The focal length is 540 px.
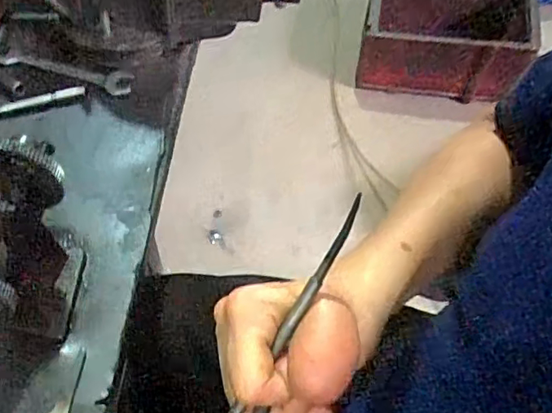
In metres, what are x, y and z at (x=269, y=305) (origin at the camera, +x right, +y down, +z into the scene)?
(-0.005, 0.048, 0.263)

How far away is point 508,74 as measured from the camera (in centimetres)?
144.4

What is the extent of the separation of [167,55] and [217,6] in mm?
76

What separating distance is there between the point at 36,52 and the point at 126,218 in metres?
0.27

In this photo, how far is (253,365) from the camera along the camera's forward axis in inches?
9.77

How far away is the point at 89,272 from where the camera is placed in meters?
0.45

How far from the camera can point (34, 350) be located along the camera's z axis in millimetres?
403

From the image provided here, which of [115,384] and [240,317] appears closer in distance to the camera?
[240,317]

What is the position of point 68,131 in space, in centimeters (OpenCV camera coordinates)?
(-21.2, -7.7, 53.0)

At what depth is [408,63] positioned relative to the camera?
4.592 feet

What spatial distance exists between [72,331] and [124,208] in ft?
0.42

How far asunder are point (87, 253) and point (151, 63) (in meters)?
0.26

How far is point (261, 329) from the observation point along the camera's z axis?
0.26 m

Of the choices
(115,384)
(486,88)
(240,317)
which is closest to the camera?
(240,317)

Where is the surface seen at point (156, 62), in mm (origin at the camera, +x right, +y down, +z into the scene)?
(-139, -165, 615)

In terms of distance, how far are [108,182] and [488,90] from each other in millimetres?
1179

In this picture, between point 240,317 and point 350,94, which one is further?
point 350,94

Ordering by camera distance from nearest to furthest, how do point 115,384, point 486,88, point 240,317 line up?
1. point 240,317
2. point 115,384
3. point 486,88

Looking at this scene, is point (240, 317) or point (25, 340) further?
point (25, 340)

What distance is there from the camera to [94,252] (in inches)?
18.10

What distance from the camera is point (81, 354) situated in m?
0.41

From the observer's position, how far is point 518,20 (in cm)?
150.9

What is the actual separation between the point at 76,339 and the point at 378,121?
1.18 metres
